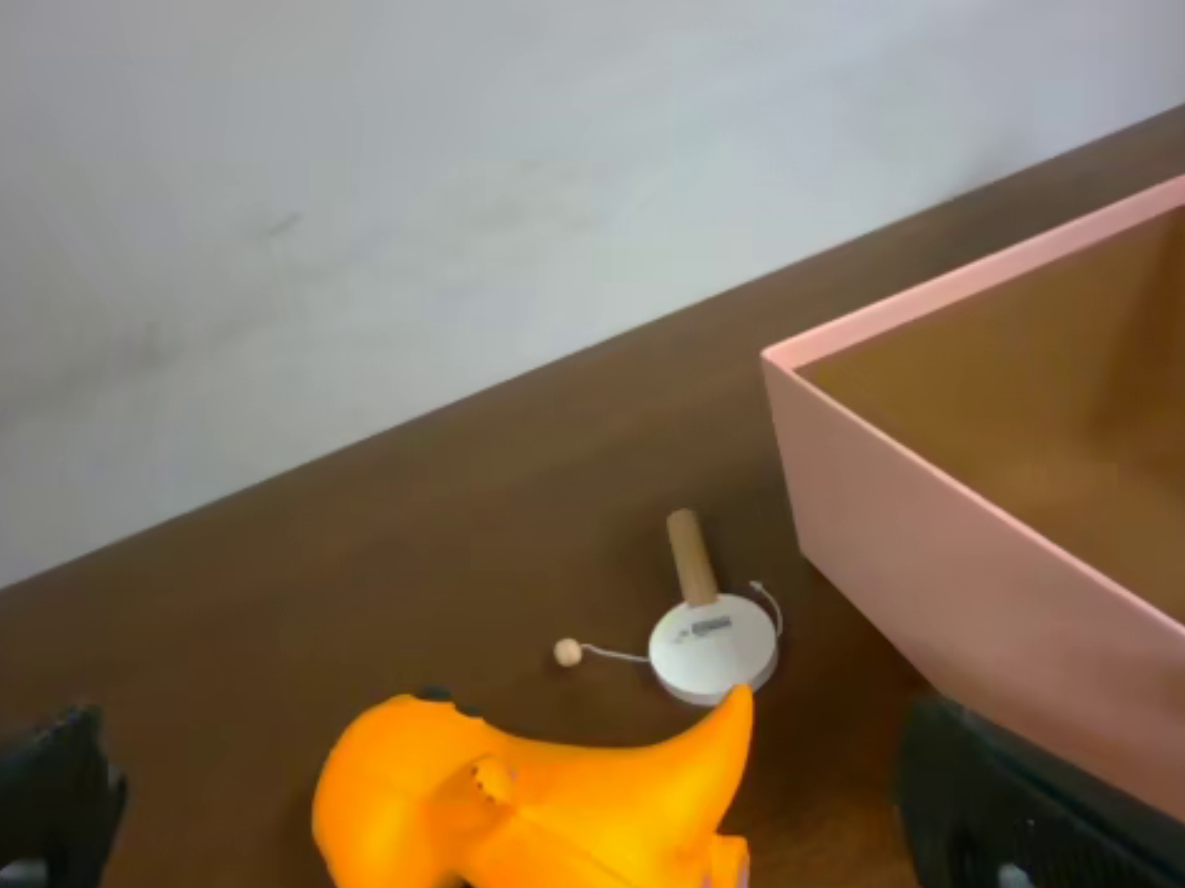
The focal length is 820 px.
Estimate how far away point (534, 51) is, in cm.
54.3
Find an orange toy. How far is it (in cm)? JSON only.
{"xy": [557, 826], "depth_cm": 21.7}
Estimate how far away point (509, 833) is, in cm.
22.1
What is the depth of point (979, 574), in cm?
22.0
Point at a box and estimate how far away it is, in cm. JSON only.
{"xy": [1045, 423], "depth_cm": 35.6}
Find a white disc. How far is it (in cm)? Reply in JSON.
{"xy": [715, 640], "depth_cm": 32.3}
